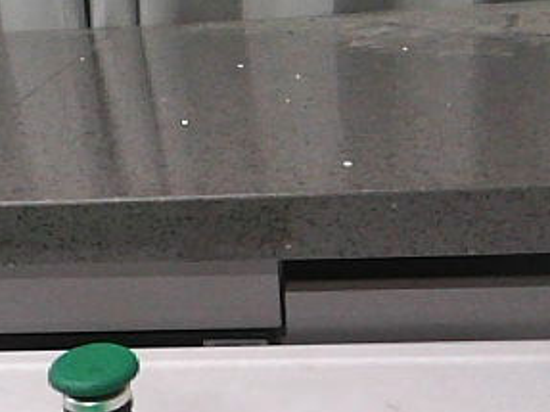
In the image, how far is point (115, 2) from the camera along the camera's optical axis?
1010mm

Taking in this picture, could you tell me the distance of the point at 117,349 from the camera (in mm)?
408

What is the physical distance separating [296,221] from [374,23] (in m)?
0.504

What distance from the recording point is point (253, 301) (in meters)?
0.562

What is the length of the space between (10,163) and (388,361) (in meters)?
0.269

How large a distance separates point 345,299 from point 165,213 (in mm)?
119

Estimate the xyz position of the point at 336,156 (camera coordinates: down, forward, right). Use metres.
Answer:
(-0.030, 0.580, 0.037)

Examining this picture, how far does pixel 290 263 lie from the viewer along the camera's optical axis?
1.814 feet

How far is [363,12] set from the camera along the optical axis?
3.309 ft

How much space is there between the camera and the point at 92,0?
1.020 metres

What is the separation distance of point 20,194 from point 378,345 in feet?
0.747

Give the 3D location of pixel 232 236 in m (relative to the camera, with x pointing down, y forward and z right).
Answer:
(0.017, 0.528, -0.024)

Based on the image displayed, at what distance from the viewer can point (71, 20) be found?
1021mm

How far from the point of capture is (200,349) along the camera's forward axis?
56.0 centimetres

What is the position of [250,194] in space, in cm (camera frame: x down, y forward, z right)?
(-0.6, 52.5, -1.4)

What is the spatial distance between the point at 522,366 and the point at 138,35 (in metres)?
0.601

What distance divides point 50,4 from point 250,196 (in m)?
0.579

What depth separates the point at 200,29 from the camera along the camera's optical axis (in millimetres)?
1002
